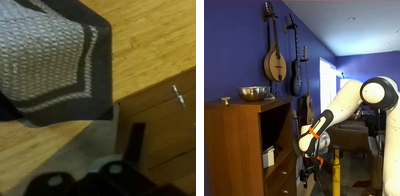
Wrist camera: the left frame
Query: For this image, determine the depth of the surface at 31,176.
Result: Roughly 125.1 cm.
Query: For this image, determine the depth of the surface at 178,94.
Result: Roughly 88.3 cm.
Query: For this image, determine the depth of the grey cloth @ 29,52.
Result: Roughly 95.6 cm.
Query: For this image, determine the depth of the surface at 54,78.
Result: Roughly 106.0 cm.
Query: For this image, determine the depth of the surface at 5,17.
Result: Roughly 97.4 cm.
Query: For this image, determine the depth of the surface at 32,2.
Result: Roughly 110.4 cm.
